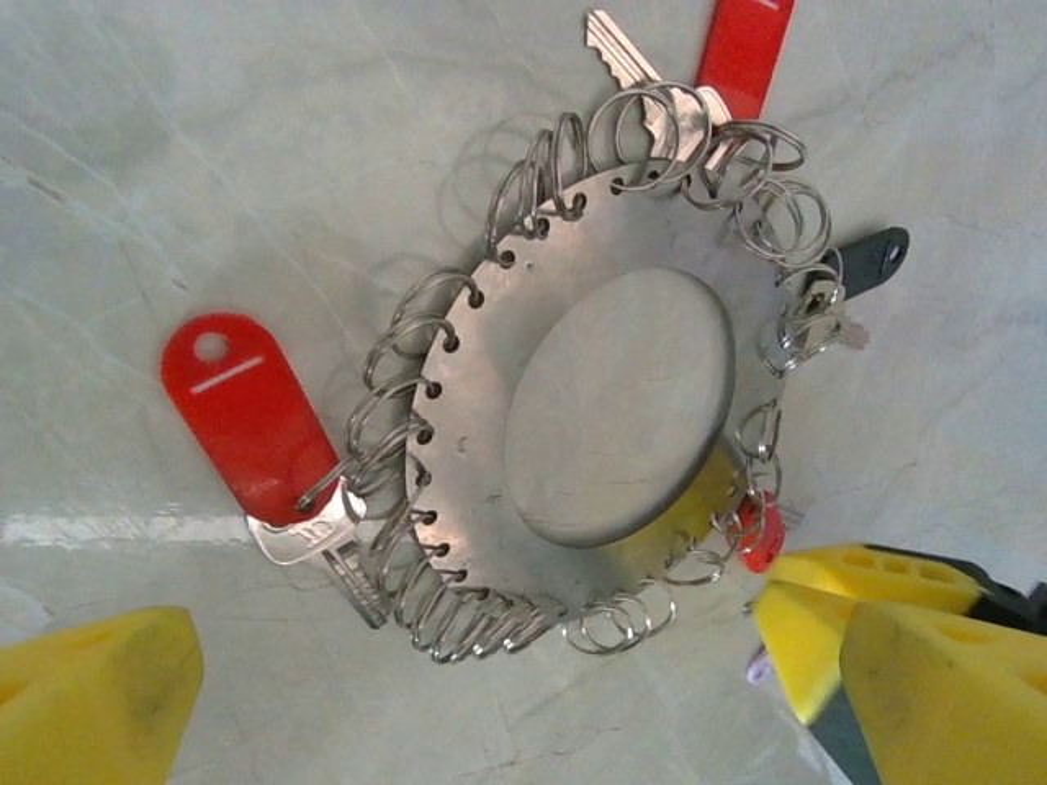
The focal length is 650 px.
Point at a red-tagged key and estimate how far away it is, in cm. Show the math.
Pixel: (246, 417)
Opposite edges: (201, 446), (302, 388)
Apparent span = √((302 − 201)² + (446 − 388)²) = 116 px
Real span ≈ 2.2 cm
Depth = focal length × real span / apparent span = 650 × 2.2 / 116 = 12.3 cm
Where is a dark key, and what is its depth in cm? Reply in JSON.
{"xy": [867, 257], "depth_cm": 22.1}
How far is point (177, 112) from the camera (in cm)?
10.7
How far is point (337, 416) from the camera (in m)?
0.142
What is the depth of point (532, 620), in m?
0.200
